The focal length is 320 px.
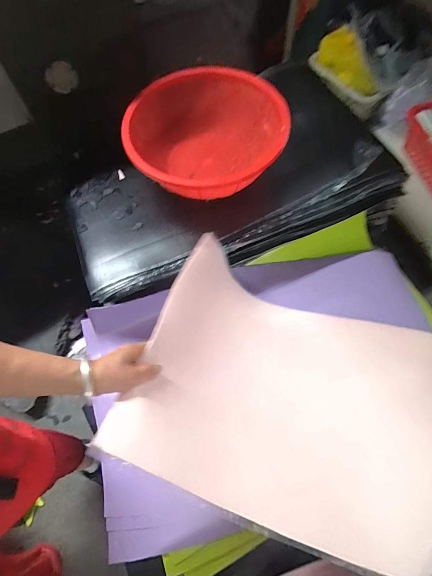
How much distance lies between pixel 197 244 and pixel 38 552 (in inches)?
36.55

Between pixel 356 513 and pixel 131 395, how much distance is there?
0.520 meters

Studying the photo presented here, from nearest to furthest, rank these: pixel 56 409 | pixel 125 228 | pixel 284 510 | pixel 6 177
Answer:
pixel 284 510, pixel 125 228, pixel 56 409, pixel 6 177

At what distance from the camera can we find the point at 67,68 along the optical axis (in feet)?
3.619

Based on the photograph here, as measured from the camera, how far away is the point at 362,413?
695 millimetres

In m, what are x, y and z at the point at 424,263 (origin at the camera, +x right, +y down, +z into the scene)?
(0.708, -0.084, 1.087)

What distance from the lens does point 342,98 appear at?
119.8 centimetres

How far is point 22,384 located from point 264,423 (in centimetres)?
53.1

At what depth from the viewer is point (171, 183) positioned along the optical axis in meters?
0.709

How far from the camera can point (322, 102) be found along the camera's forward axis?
3.930 ft

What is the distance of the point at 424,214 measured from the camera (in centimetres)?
106.4

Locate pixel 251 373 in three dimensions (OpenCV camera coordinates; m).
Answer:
(0.084, 0.205, 0.759)

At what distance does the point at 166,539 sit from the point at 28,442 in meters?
0.354

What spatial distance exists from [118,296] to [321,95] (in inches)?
41.38

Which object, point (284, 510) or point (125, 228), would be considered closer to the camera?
point (284, 510)

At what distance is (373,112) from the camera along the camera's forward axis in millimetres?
1231

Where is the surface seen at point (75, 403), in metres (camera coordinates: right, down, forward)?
(-0.475, 0.389, 1.054)

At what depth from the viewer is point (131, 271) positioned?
0.758 metres

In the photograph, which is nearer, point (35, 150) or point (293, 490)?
point (293, 490)

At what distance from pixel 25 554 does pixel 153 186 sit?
1.026m

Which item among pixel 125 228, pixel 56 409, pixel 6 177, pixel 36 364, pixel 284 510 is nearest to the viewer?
pixel 36 364

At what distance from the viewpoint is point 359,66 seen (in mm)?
1159

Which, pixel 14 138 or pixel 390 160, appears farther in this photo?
pixel 14 138
